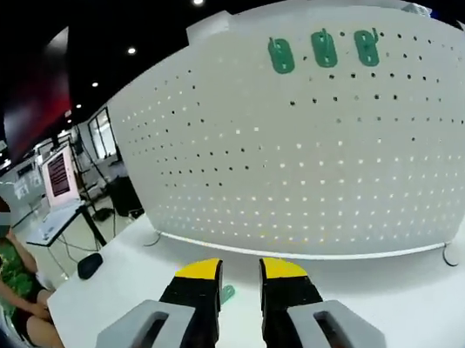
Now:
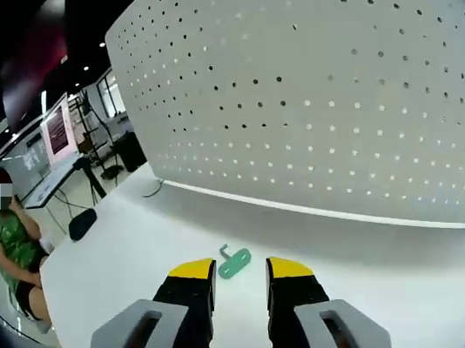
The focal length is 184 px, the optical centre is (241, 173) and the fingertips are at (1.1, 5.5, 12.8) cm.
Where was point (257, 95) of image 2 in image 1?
[243, 160]
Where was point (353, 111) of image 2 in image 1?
[319, 167]
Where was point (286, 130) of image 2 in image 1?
[268, 186]
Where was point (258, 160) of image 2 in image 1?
[246, 210]
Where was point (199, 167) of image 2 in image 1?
[194, 218]
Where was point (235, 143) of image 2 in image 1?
[226, 197]
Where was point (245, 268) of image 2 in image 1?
[232, 299]
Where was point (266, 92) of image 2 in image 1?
[249, 158]
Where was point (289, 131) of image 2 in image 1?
[270, 187]
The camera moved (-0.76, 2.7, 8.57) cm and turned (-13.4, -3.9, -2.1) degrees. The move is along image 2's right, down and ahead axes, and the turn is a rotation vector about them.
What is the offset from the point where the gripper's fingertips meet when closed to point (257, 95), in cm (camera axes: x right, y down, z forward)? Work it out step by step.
In image 1: (243, 160)
Lens distortion: too large to triangulate
Depth ≈ 18.3 cm
Right of the camera ≈ 1.7 cm
Down from the camera ≈ -8.3 cm
Offset = (right, down, depth) - fingertips = (1.7, -8.3, 18.3) - (1.1, 5.5, 12.8) = (0.6, -13.8, 5.5) cm
Between the fingers? no
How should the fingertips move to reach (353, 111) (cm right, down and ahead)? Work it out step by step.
In image 1: (319, 167)
Lens distortion: too large to triangulate
Depth ≈ 14.4 cm
Right of the camera ≈ 10.7 cm
Down from the camera ≈ -5.9 cm
Offset = (right, down, depth) - fingertips = (10.7, -5.9, 14.4) - (1.1, 5.5, 12.8) = (9.6, -11.4, 1.6) cm
Between the fingers? no
